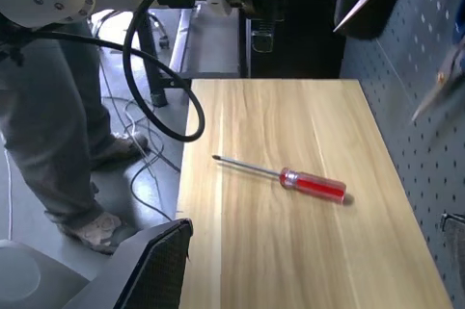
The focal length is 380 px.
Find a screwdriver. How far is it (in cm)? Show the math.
Location: (313, 185)
Endpoints: (212, 156), (346, 194)
Size in pixels = sqrt((346 - 212)^2 + (194 - 156)^2) = 139 px
True size ≈ 18.4 cm
Depth = focal length * true size / size in pixels = 380 * 18.4 / 139 = 50.3 cm
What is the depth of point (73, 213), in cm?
108.8
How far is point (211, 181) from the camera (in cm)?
49.0
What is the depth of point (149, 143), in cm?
151.8
